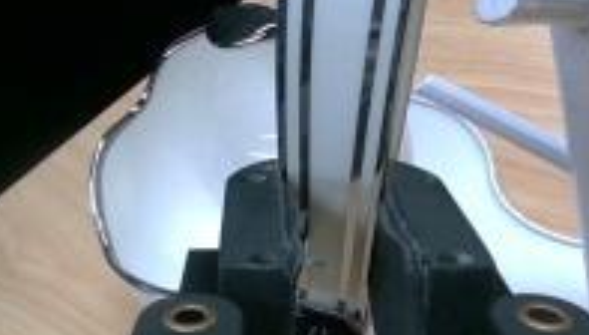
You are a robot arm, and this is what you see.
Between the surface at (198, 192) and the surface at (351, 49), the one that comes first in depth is the surface at (351, 49).
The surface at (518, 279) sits 24.4 centimetres from the camera.
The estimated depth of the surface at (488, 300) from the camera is 7.5 centimetres.
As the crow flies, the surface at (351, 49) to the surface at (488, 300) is 3.5 centimetres.
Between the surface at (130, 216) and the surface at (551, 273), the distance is 17.3 centimetres.
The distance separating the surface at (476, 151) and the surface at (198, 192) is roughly 13.4 centimetres.
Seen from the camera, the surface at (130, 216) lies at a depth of 28.4 centimetres.
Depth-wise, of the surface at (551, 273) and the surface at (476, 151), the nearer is the surface at (551, 273).
